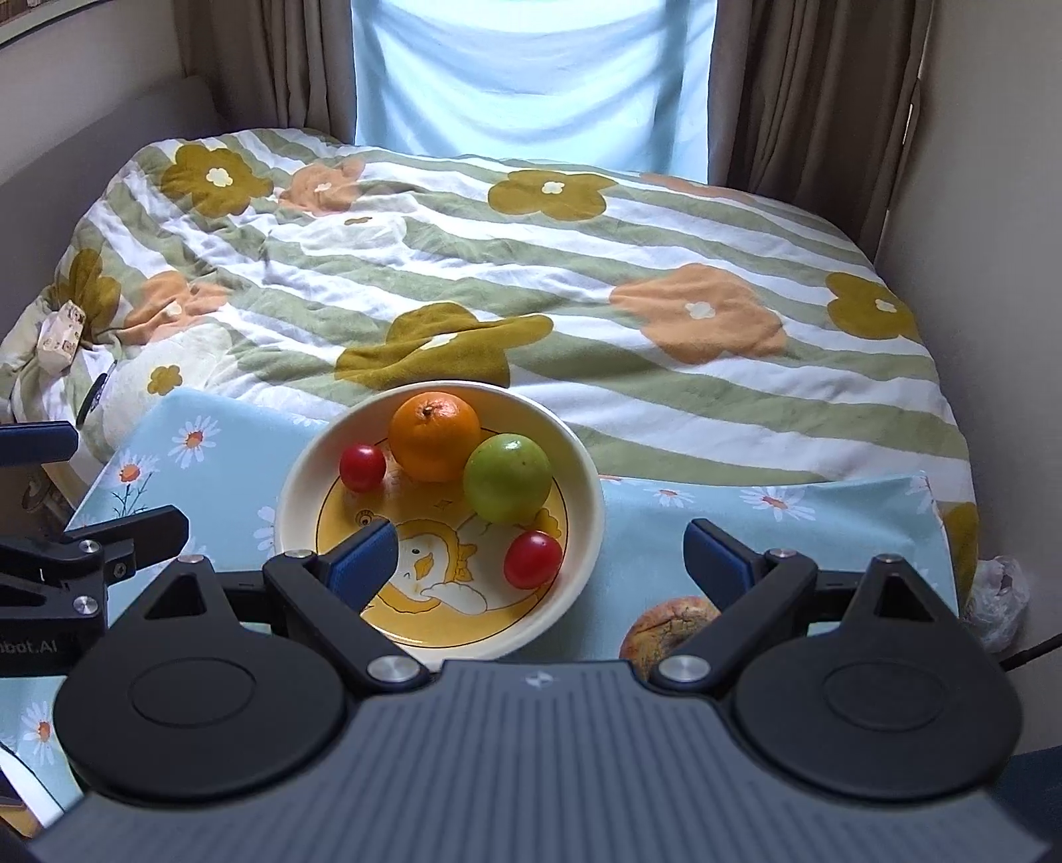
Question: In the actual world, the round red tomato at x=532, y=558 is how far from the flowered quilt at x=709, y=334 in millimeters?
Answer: From the round red tomato at x=532, y=558 to the flowered quilt at x=709, y=334 it is 553 millimeters.

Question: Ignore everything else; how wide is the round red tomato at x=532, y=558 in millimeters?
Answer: The round red tomato at x=532, y=558 is approximately 35 millimeters in width.

